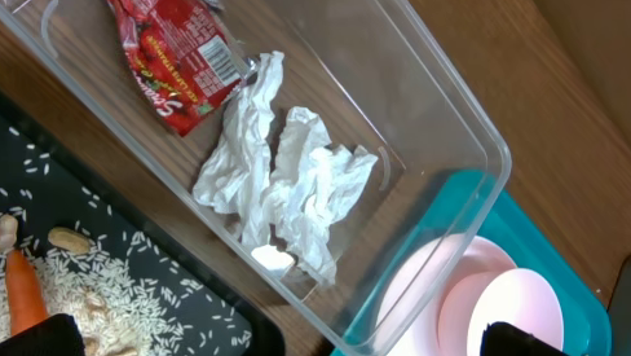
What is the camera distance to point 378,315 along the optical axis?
322mm

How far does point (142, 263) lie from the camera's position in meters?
0.279

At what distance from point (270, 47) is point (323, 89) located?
0.184ft

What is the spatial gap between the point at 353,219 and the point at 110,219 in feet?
0.635

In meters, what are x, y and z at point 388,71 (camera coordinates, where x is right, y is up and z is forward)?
(0.054, 0.079, 0.321)

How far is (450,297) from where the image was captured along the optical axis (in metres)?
0.380

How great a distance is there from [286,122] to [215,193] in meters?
0.076

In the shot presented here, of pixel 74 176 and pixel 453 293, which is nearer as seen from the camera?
pixel 74 176

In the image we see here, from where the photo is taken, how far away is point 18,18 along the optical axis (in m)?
0.255

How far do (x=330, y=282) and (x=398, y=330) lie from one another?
7.9cm

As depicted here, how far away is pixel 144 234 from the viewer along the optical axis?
0.282 m

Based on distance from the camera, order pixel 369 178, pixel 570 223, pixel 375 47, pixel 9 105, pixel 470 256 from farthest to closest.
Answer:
1. pixel 570 223
2. pixel 470 256
3. pixel 369 178
4. pixel 375 47
5. pixel 9 105

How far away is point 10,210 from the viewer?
24.7 centimetres

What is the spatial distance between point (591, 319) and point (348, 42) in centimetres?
42.1

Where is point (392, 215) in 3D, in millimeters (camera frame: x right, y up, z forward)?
(68, -34, 382)

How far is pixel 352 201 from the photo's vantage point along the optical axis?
0.349 m

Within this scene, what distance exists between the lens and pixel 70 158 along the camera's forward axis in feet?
0.863

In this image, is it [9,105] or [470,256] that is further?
[470,256]

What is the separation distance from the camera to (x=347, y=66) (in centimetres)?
34.6

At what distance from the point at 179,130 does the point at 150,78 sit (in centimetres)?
3.9

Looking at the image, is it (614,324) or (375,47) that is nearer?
(375,47)

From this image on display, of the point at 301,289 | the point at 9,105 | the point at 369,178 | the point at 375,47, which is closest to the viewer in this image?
the point at 9,105

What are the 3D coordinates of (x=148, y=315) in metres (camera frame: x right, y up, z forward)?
(-0.116, -0.095, 0.279)
